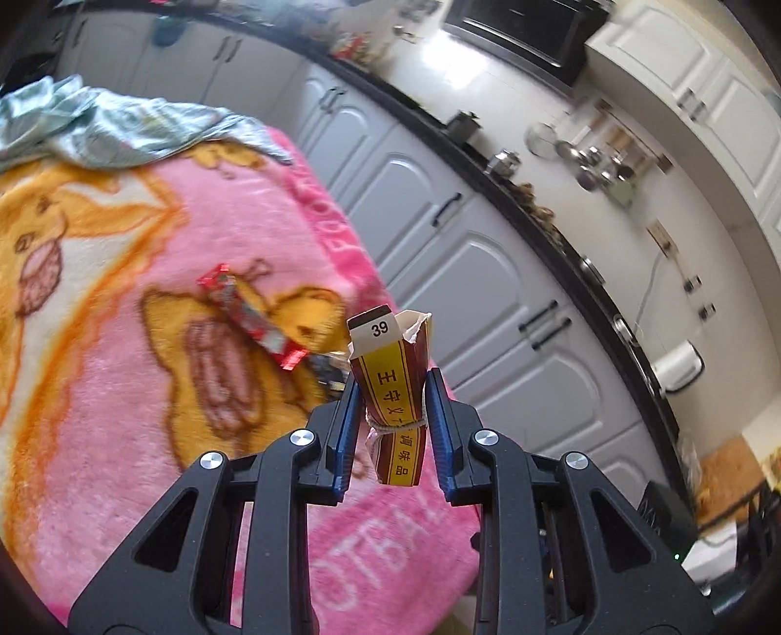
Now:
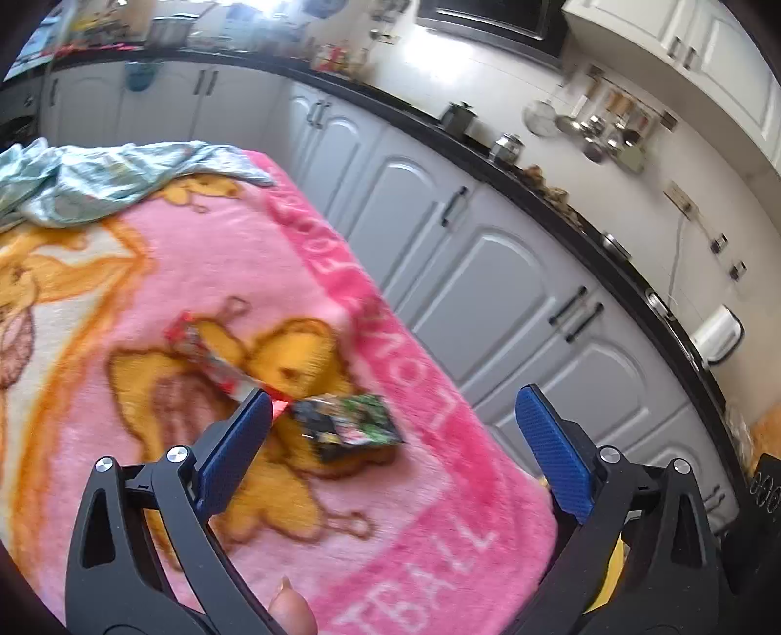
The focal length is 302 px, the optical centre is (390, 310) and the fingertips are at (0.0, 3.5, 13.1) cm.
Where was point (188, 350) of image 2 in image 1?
[223, 299]
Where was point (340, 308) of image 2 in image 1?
[348, 284]
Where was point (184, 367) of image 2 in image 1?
[214, 313]
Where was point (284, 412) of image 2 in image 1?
[301, 362]
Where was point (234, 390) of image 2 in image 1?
[263, 338]
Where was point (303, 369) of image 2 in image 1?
[318, 328]
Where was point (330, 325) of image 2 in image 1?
[340, 296]
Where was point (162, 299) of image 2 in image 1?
[194, 251]
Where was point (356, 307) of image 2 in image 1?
[361, 284]
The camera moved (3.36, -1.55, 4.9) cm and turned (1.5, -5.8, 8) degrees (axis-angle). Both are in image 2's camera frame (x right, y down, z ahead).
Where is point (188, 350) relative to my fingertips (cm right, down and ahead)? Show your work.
In image 1: (223, 299)
Lens distortion: too large to triangulate
Depth ≈ 18.2 cm
Right of the camera ≈ -14.7 cm
Down from the camera ≈ 2.9 cm
From the fingertips = (right, down, depth) − fingertips = (-14.7, 2.9, 18.2) − (0.0, 3.5, 13.1) = (-14.7, -0.6, 5.1) cm
If I closed now, would that point be between the fingertips? no
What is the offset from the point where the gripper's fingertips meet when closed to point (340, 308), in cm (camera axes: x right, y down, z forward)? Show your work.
In image 1: (348, 284)
Lens distortion: small
Corrected for the turn = (348, 284) rotated by (-1.5, 5.8, -8) degrees = (376, 296)
Disparity in x = 376 − 340 = 36 px
Pixels from centre = 376 − 390 = -14 px
Depth = (focal length × move right − pixels from centre × move ahead) / disparity = (302 × 3.36 − (-14) × 4.9) / 36 = (1014.72 − (-68.6)) / 36 = 1083.32 / 36 = 30.1 cm
Right of the camera = (x − centre x) × depth / focal length = (340 − 390) × 30.1 / 302 = -5.0 cm
Down from the camera = (y − centre y) × depth / focal length = (308 − 310) × 30.1 / 302 = -0.2 cm
From the fingertips = (right, down, depth) − fingertips = (-5.0, -0.2, 30.1) − (0.0, 3.5, 13.1) = (-5.0, -3.7, 17.0) cm
If I closed now, would that point be between the fingertips? no
